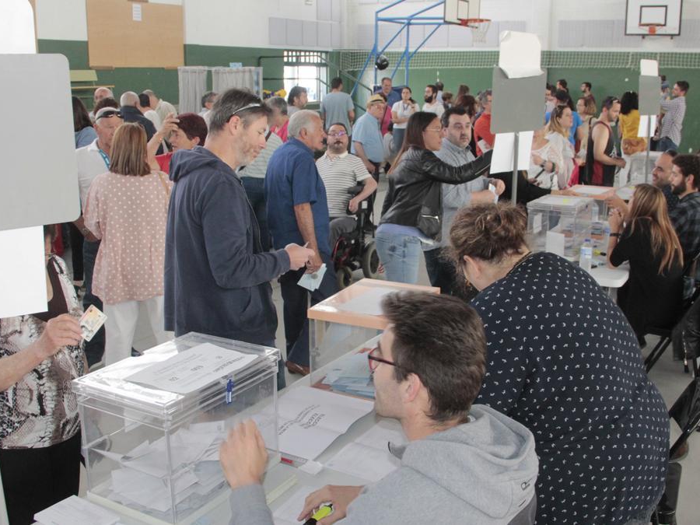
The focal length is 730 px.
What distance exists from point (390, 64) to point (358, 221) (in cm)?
1143

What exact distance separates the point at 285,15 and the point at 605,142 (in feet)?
30.8

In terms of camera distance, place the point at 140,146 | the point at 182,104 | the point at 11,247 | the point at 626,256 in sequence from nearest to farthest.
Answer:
1. the point at 11,247
2. the point at 140,146
3. the point at 626,256
4. the point at 182,104

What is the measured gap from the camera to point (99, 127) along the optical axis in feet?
17.4

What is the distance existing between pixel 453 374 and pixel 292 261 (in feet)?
4.59

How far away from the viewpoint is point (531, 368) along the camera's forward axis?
6.02ft

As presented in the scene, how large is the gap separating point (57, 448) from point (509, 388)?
51.6 inches

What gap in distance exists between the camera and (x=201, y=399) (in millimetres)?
1716

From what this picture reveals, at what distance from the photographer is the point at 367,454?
2.11 meters

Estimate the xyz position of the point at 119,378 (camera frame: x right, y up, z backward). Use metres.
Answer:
(-0.56, -0.28, -1.78)

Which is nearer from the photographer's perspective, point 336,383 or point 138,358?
point 138,358

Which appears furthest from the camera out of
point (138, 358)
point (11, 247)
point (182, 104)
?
point (182, 104)

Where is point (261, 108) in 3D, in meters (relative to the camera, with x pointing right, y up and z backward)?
(-0.32, 0.56, -2.68)

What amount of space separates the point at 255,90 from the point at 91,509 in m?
12.9

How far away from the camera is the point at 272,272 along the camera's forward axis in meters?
2.67

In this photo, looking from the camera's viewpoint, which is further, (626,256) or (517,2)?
(517,2)

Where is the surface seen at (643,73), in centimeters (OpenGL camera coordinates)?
(249, 160, -611)

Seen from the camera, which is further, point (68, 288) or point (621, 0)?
point (621, 0)

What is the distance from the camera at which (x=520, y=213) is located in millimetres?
2228

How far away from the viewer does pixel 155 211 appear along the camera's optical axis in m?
3.75

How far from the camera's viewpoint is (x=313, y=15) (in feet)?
51.9

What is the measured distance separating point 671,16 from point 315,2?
722 centimetres

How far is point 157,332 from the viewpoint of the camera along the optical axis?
157 inches
